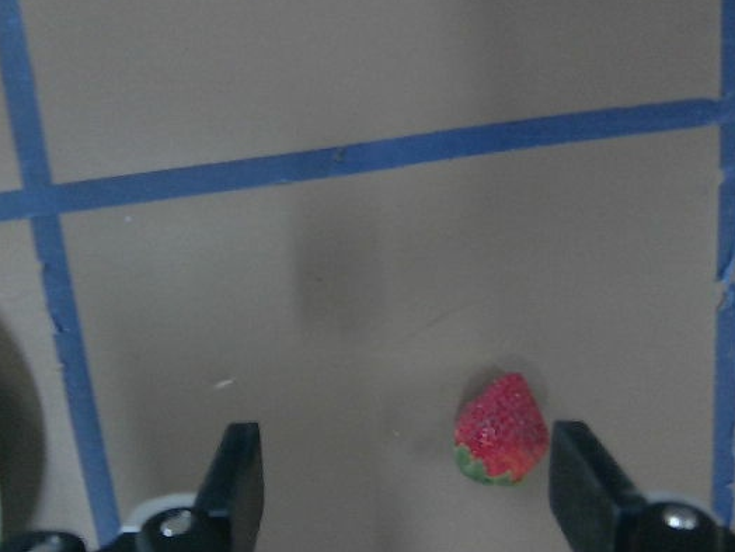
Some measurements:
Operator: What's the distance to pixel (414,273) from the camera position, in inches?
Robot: approximately 9.1 inches
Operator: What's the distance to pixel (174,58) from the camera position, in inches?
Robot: approximately 8.3 inches
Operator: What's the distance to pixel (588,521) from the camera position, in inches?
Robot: approximately 4.8 inches
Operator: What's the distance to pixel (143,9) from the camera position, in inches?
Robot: approximately 8.2 inches
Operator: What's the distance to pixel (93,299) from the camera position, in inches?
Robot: approximately 8.8 inches
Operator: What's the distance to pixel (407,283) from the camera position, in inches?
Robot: approximately 9.1 inches
